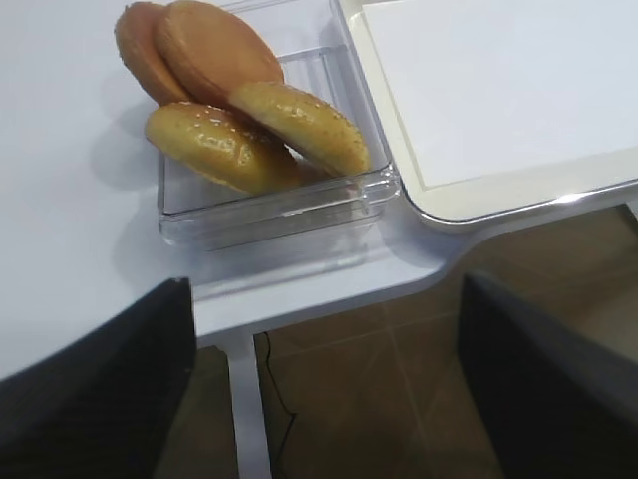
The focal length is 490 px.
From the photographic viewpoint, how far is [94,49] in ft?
1.516

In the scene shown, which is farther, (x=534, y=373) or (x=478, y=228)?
(x=478, y=228)

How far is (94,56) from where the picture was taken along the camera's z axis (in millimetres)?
456

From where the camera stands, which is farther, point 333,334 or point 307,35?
point 333,334

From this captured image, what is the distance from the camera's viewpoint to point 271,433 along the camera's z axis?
1065mm

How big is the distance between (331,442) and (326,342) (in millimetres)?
217

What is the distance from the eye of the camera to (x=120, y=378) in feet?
0.272

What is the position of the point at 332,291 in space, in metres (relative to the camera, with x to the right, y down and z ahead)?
(0.007, 0.045, 0.293)

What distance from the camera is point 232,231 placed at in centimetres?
28.3

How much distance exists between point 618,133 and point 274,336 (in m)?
0.977

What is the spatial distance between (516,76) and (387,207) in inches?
6.04

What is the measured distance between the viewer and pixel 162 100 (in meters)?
0.316

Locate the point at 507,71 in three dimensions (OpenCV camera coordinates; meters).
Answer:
(0.144, -0.111, 0.377)

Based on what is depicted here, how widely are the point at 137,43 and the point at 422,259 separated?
22.5 cm

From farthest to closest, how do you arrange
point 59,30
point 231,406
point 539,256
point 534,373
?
point 539,256 > point 231,406 > point 59,30 > point 534,373

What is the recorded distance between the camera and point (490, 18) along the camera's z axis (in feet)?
1.362

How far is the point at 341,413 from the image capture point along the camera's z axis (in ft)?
3.520

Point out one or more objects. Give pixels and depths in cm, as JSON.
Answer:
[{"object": "buns", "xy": [290, 124], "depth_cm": 25.2}]
